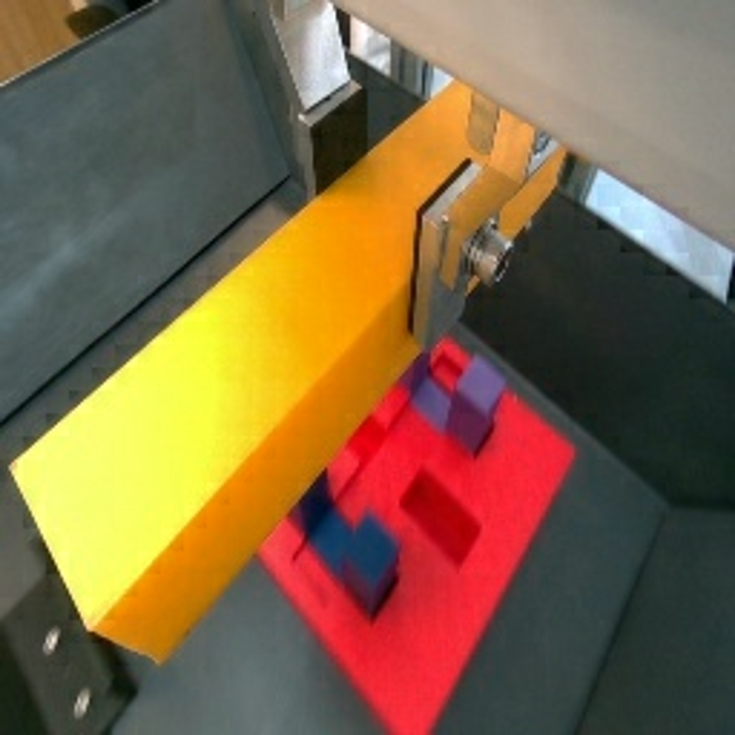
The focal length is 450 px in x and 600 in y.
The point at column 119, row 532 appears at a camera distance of 10cm.
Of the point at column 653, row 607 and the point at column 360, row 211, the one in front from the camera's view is the point at column 360, row 211.
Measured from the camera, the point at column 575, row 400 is 45cm away.
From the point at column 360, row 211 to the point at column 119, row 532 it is 10cm.
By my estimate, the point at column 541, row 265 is 41cm from the camera.
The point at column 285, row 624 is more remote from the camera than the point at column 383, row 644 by 6cm.
